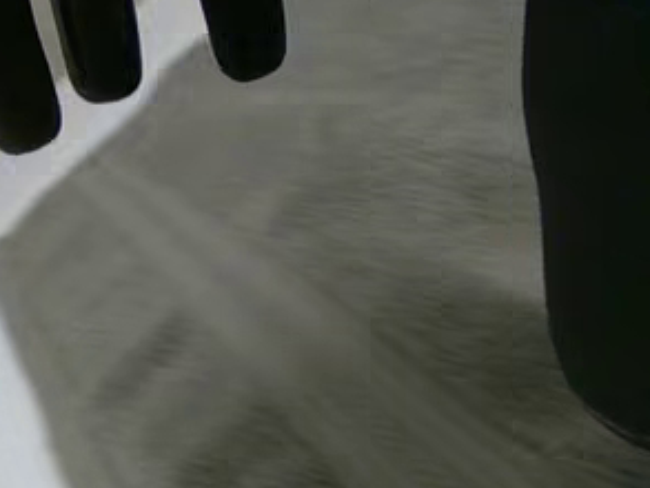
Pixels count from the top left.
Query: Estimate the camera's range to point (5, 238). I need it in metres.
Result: 0.507 m
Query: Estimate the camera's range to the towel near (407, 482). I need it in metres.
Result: 0.202 m
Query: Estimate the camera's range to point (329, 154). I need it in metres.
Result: 0.332 m
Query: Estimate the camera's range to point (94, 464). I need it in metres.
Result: 0.285 m
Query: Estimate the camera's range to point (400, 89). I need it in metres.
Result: 0.332 m
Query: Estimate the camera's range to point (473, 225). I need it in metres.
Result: 0.253 m
